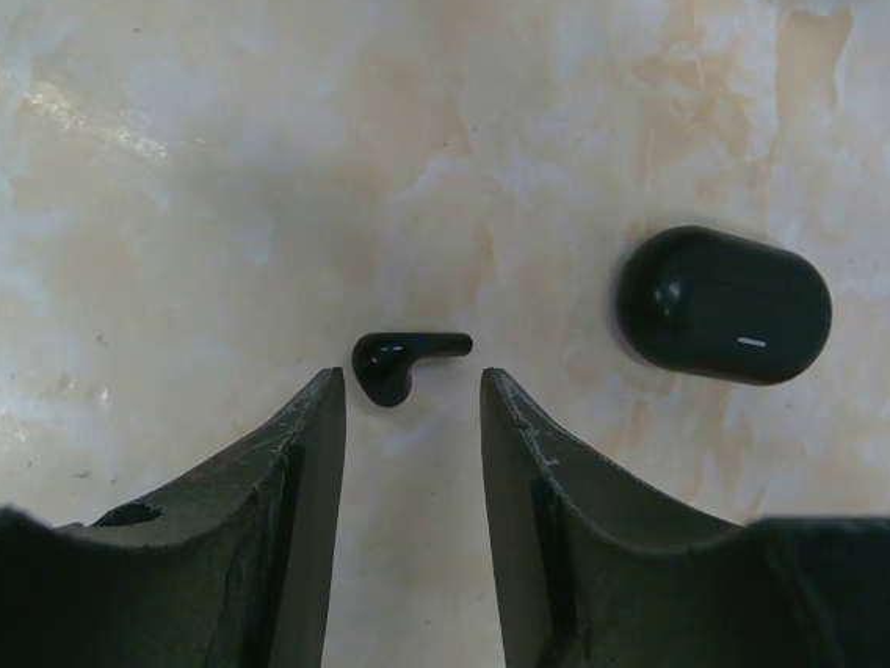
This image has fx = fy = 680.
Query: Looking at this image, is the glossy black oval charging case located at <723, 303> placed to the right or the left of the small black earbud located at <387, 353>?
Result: right
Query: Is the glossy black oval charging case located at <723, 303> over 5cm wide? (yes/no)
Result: no
